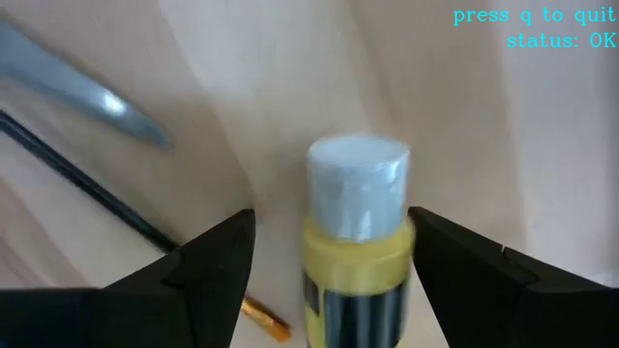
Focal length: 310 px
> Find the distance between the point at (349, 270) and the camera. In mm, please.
90 millimeters.
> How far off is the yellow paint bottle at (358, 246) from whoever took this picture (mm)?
91 millimeters.
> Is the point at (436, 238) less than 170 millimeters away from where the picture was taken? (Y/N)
Y.
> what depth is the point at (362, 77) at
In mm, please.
103 millimeters.
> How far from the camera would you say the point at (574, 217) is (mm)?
130 millimeters.
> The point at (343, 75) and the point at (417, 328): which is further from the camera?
The point at (417, 328).
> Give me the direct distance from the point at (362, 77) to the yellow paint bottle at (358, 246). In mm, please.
54 millimeters.
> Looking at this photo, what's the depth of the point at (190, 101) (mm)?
102 millimeters.
